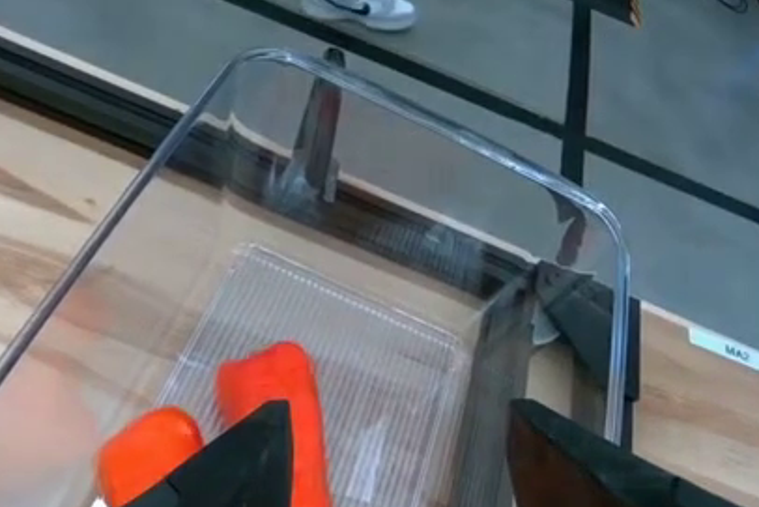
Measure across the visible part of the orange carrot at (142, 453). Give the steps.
Real span ≈ 3.6 cm
Edge pixels: (99, 489), (189, 416)
Span in the image = √((189 - 99)² + (489 - 416)²) = 116 px
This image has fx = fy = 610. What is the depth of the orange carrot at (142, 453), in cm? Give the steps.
Depth = focal length · real span / span in the image = 610 · 3.6 / 116 = 18.9 cm
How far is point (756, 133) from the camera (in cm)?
206.6
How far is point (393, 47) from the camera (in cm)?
174.4
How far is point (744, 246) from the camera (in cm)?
174.4
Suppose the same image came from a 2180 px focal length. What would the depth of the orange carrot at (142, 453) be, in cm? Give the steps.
Depth = focal length · real span / span in the image = 2180 · 3.6 / 116 = 67.7 cm
